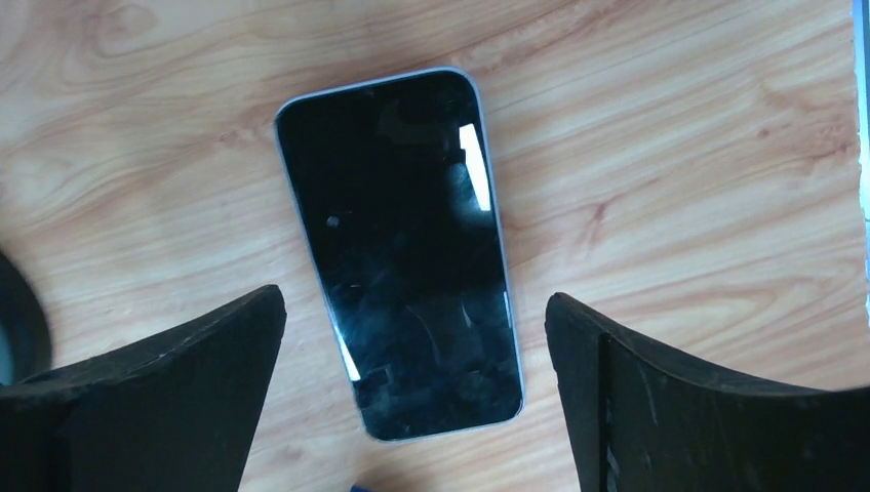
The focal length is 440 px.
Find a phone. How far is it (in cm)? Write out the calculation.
Position in the image: (400, 257)
Edges: (371, 80), (439, 433)
Apparent size = √((439 − 371)² + (433 − 80)²) = 359 px
Real size ≈ 14.6 cm
Depth = focal length × real size ÷ apparent size = 440 × 14.6 ÷ 359 = 17.9 cm
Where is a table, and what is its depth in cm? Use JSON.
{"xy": [668, 134], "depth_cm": 16.4}
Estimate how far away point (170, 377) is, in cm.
8.7
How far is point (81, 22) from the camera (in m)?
0.144
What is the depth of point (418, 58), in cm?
15.2
